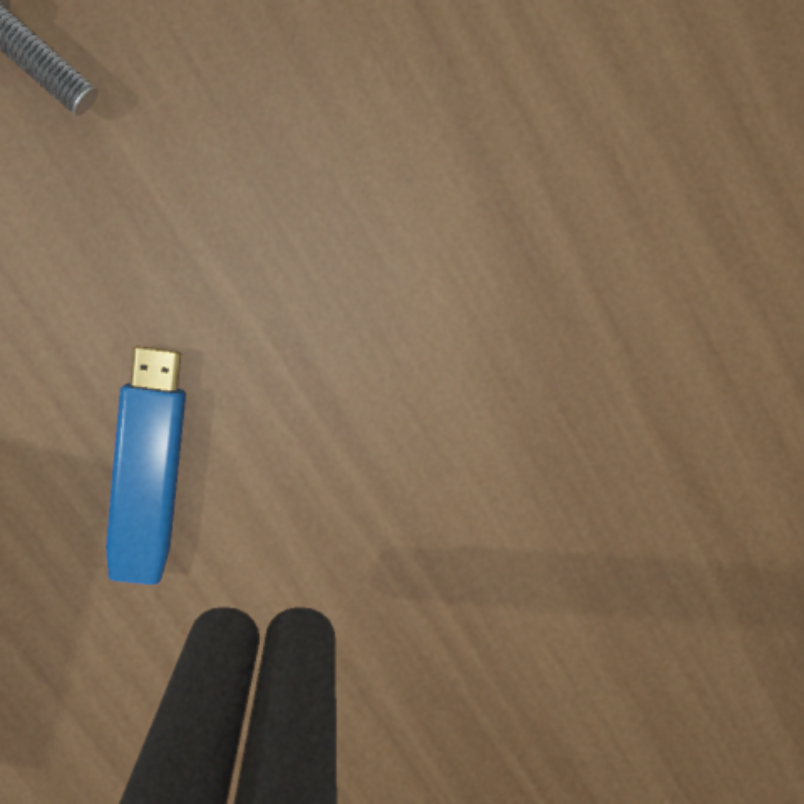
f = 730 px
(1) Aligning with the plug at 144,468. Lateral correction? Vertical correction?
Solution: 2.2 cm left, then 2.0 cm up
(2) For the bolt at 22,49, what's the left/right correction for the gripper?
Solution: 3.8 cm left
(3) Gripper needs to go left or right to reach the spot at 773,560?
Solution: Right
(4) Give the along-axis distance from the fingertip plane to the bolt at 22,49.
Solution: 1.9 cm
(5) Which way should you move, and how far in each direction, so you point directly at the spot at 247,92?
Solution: 0.4 cm left, then 8.5 cm up
